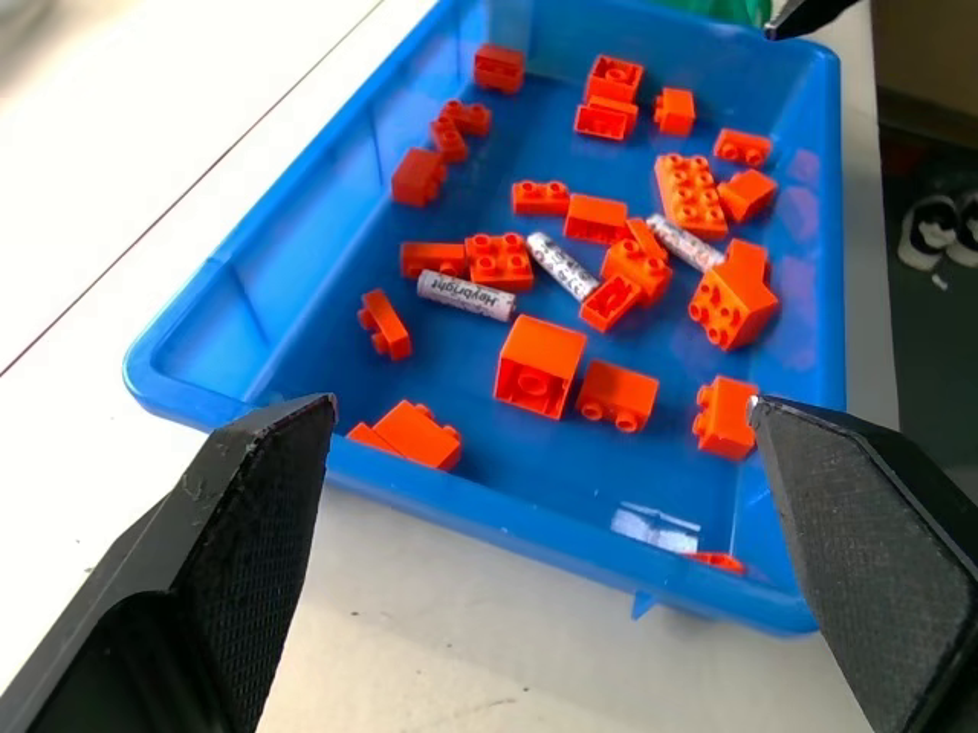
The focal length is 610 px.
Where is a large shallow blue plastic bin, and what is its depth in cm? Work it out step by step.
Pixel: (592, 500)
Opposite edges: (256, 207), (843, 355)
Apparent span = sqrt((843 - 256)^2 + (355 - 207)^2) = 605 px
Real span: about 22.3 cm
Distance = focal length * real span / apparent span = 610 * 22.3 / 605 = 22.5 cm
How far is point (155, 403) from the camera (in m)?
0.184
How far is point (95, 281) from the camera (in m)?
0.272
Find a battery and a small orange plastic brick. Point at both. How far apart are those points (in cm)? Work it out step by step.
Battery: at (443, 289), depth: about 27.2 cm
Small orange plastic brick: at (541, 351), depth: about 23.4 cm
Difference across the image: about 5.0 cm
Depth difference = 27.2 - 23.4 = 3.8 cm
Straight-line distance = sqrt(difference across the image^2 + depth difference^2) = sqrt(5.0^2 + 3.8^2) = 6.3 cm
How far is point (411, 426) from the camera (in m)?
0.227
